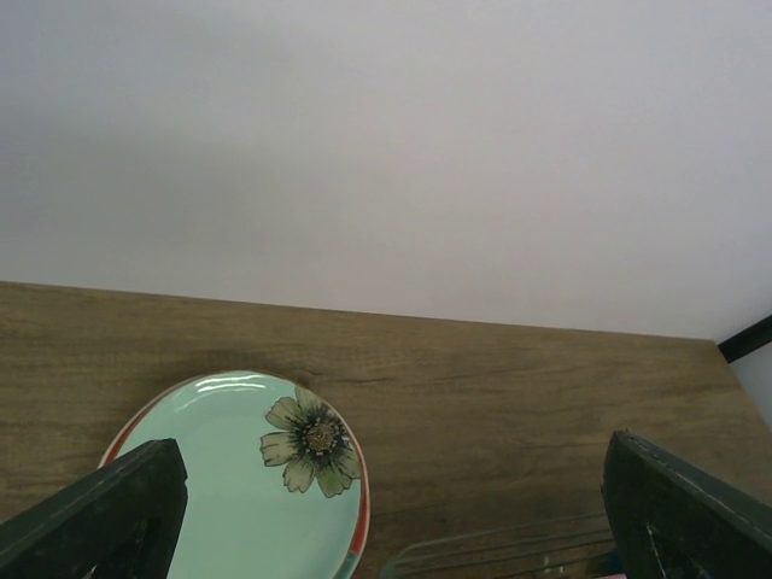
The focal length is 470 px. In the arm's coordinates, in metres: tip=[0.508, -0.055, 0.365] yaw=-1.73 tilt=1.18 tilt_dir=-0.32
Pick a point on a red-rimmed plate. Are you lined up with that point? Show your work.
Red-rimmed plate: at (358, 531)
Going straight down, the gripper lands: below the image
Error right in the image ≈ 0.094 m
Error up in the image ≈ 0.069 m
Image right, in the arm's axes = (cos(yaw), sin(yaw)) = (cos(-1.73), sin(-1.73)) = (-0.159, -0.987)
Image up, in the arm's axes = (-sin(yaw), cos(yaw)) = (0.987, -0.159)
Move = error right · image right + error up · image up = 0.094 · (-0.159, -0.987) + 0.069 · (0.987, -0.159) = (0.053, -0.104) m
Target = tip + move = (0.508, -0.055) + (0.053, -0.104) = (0.561, -0.159) m
Distance to move = √(0.053² + (-0.104)²) = 0.117 m
Lined up (within 0.02 m)? 0.117 ≥ 0.02, so no
